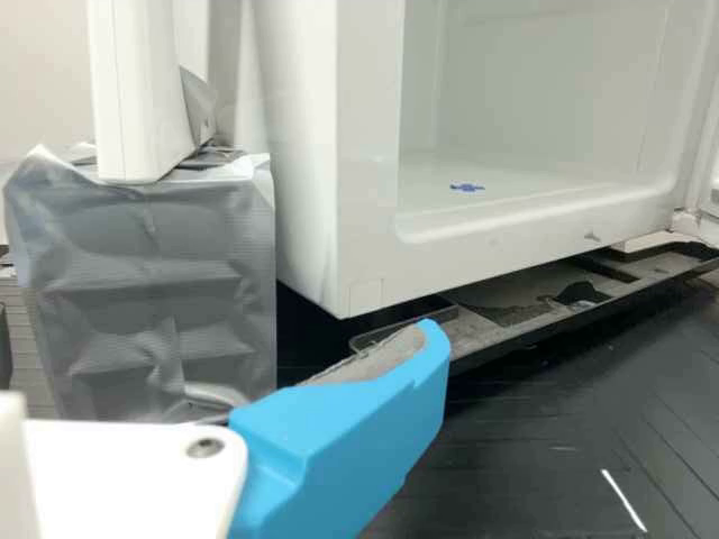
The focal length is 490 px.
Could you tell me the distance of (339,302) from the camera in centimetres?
22.5

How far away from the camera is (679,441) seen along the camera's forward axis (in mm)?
209

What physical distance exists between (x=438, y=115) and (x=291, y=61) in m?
0.363

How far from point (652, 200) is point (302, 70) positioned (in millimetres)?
280

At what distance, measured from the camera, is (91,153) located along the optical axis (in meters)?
0.191

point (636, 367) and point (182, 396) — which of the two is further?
point (636, 367)

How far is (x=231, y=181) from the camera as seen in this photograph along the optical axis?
0.613ft

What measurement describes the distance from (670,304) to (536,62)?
242 millimetres

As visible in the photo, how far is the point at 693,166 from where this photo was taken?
36.4 cm

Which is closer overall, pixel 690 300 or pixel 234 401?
pixel 234 401

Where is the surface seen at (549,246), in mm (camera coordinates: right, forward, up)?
(115, 304, 14)

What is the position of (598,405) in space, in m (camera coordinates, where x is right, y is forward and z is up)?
(0.110, 0.232, -0.064)

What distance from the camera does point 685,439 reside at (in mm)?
210

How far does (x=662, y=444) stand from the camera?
0.208 m

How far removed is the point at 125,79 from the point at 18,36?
694 millimetres

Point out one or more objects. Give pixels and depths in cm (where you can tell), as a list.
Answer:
- tape-wrapped block (146,291): 19.4 cm
- white box (365,224): 21.9 cm
- lid (710,185)

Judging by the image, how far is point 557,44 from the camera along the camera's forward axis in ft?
1.388

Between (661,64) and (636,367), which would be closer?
(636,367)
